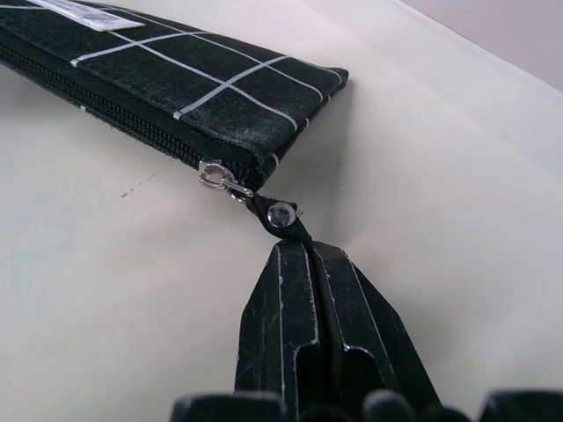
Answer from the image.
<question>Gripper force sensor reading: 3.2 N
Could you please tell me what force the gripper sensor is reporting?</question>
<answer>3.2 N</answer>
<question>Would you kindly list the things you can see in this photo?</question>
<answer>A fabric pouch, gripper jaws, a pale surface.</answer>
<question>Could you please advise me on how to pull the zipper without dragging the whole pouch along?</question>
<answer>Hold the pouch steady while pulling.</answer>
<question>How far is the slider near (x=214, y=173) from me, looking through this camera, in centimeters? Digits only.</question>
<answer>9.7</answer>
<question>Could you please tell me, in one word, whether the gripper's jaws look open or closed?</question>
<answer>Closed</answer>
